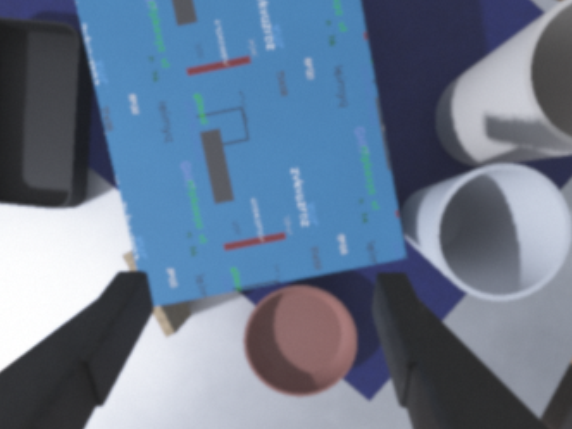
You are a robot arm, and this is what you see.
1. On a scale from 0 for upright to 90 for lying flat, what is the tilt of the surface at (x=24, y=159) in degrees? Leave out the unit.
90
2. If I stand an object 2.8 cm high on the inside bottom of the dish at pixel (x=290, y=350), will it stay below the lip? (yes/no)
No.
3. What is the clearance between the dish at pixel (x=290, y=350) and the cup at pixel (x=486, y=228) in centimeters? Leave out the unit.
7.2
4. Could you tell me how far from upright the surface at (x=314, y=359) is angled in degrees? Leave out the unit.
90
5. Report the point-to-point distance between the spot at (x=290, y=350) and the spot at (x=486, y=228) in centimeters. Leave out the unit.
18.2
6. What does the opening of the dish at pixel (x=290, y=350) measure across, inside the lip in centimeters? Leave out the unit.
8.5
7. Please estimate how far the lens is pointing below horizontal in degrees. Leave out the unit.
86
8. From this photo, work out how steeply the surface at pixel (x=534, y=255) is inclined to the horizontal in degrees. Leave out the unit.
84
